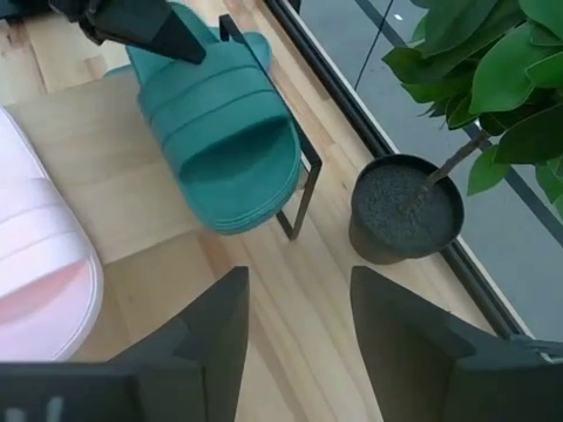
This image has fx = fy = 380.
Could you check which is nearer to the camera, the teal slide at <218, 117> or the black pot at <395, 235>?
The teal slide is in front.
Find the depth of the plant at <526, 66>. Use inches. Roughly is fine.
Looks like 6 inches.
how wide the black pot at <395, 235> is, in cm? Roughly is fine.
It's about 13 centimeters across.
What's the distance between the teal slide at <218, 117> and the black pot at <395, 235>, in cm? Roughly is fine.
Roughly 24 centimeters.
